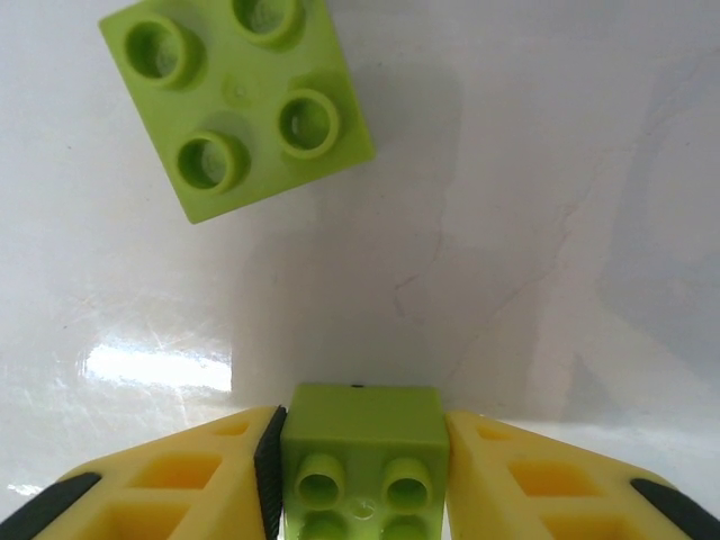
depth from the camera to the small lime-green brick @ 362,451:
8.0 centimetres
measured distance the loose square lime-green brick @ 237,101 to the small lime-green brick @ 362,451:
6.2 centimetres
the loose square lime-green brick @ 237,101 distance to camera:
6.4 centimetres
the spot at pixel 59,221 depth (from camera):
9.1 centimetres
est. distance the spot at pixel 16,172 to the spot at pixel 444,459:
10.1 centimetres
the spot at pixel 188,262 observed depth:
9.2 centimetres
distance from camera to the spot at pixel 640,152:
8.2 centimetres
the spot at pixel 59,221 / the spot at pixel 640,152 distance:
11.6 centimetres
